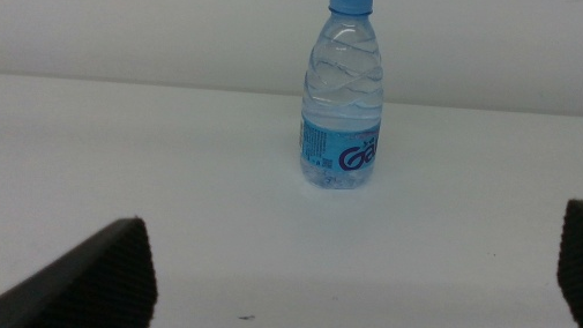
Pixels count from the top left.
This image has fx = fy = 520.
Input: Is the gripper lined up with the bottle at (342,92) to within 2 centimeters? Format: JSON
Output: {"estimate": false}
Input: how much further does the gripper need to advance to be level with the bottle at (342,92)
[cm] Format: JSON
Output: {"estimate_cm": 27.0}
